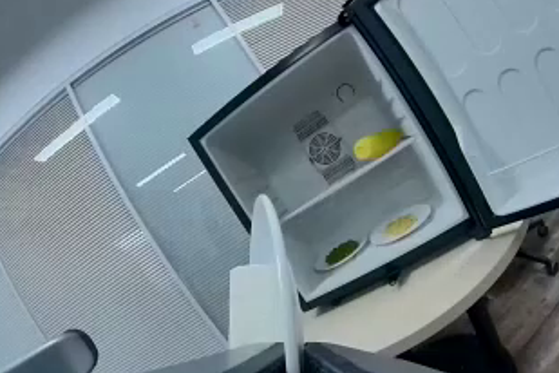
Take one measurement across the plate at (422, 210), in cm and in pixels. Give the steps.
Actual span ≈ 14.5 cm
Opposite edges: (372, 238), (430, 209)
Span in the image = √((430 - 372)² + (238 - 209)²) = 65 px
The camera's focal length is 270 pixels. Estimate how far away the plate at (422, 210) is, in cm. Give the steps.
Distance from the camera = focal length × actual span / span in the image = 270 × 14.5 / 65 = 60.2 cm
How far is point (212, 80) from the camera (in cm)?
153.7
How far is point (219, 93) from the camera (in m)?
1.54
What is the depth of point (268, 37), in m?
1.58
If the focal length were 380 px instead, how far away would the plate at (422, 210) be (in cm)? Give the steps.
Distance from the camera = focal length × actual span / span in the image = 380 × 14.5 / 65 = 84.8 cm
